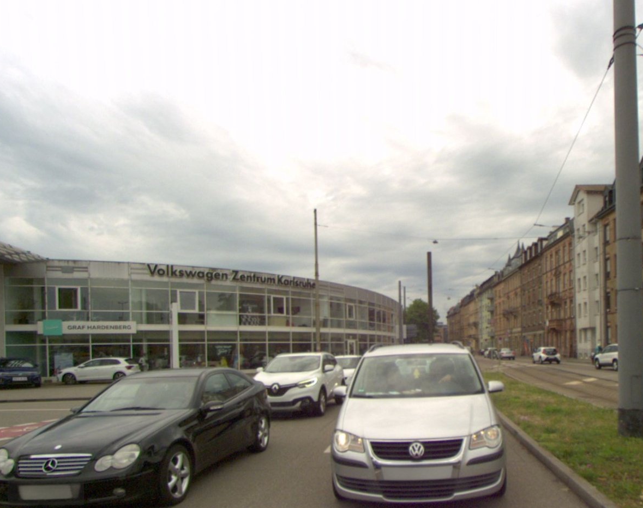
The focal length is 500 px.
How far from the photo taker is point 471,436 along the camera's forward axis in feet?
13.8

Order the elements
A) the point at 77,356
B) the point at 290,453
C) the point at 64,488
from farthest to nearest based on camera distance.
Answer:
the point at 77,356 → the point at 290,453 → the point at 64,488

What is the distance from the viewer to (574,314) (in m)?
53.2

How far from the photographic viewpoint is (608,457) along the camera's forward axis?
218 inches

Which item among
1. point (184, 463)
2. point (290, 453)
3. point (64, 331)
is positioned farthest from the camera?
point (64, 331)

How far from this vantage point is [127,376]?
28790 millimetres

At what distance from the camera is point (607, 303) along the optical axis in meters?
43.0

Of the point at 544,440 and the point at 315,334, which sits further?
the point at 315,334

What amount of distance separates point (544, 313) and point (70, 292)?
183ft

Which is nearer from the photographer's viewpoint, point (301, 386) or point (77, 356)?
point (301, 386)

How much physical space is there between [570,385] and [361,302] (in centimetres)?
3014

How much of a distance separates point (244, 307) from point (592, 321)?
34825mm

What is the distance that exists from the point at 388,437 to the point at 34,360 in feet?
114

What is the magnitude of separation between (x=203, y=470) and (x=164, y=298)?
32838 mm

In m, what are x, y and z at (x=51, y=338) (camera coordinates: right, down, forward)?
(-15.95, 5.45, 32.85)

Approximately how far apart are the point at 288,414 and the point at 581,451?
6651 mm

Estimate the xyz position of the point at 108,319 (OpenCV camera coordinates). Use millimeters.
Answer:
(-13471, 4549, 34901)

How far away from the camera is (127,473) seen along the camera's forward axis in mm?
4784

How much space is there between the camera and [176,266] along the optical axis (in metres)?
34.3

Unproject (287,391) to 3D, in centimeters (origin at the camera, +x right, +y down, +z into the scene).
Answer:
(-73, 315, 1124)

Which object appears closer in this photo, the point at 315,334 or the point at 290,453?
the point at 290,453

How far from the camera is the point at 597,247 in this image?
158ft

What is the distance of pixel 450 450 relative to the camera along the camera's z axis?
405 centimetres
